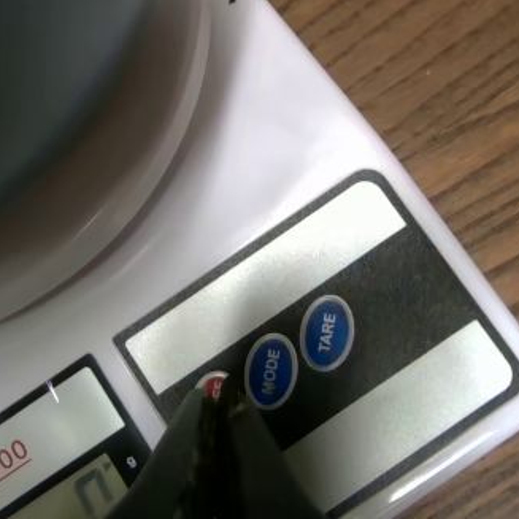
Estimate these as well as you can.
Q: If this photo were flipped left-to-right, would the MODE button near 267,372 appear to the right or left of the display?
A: left
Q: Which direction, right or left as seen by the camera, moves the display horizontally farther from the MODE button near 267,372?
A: left
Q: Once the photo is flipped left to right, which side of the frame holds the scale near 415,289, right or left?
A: left
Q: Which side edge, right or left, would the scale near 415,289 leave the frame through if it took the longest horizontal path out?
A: left
